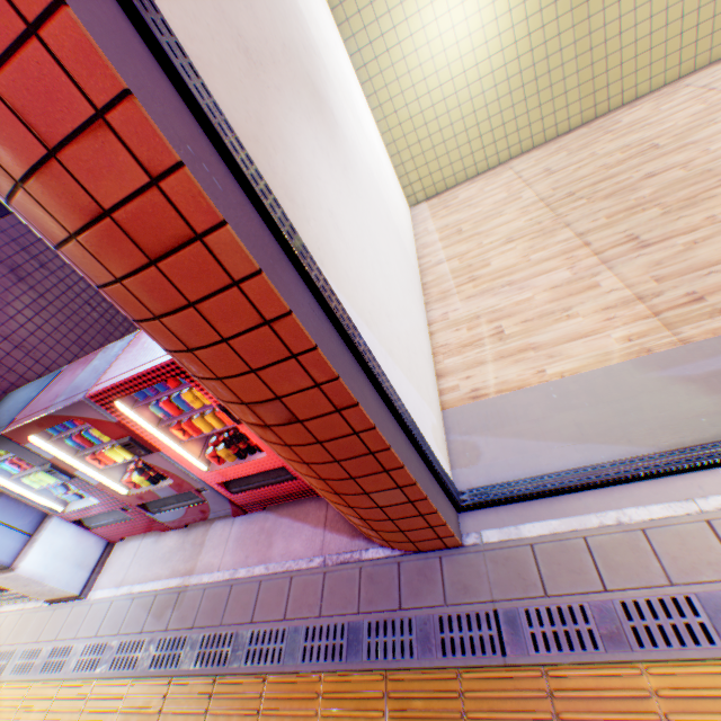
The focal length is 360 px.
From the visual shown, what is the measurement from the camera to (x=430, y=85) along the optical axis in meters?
6.88

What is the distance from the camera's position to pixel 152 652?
3355 mm

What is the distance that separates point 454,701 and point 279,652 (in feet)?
4.57

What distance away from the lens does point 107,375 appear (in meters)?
2.91

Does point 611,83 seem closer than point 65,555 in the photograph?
No

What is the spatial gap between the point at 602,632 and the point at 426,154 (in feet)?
26.7

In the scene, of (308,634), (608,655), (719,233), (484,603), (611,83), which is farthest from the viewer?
(611,83)

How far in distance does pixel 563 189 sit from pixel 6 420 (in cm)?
779

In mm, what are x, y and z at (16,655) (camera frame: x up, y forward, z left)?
(-3387, 4145, 3957)

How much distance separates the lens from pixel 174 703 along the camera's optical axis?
2.94 metres

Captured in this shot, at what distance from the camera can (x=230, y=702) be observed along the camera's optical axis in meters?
2.75

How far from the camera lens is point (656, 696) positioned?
1.85 m

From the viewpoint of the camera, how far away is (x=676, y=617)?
2.01 metres

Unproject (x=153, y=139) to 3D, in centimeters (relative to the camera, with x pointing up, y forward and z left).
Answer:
(64, 104, 59)

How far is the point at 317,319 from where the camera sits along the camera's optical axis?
163cm

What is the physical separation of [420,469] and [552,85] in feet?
26.4

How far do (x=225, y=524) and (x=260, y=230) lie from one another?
3.73 metres

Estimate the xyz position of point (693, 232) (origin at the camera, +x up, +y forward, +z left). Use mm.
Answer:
(1394, 3930, -3629)

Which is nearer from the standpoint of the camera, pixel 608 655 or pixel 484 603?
pixel 608 655

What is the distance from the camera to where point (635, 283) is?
380 centimetres

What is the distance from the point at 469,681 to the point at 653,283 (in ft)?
12.8

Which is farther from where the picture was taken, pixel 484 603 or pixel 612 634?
pixel 484 603

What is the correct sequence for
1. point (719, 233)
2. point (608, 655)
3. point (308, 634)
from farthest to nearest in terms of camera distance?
point (719, 233) → point (308, 634) → point (608, 655)
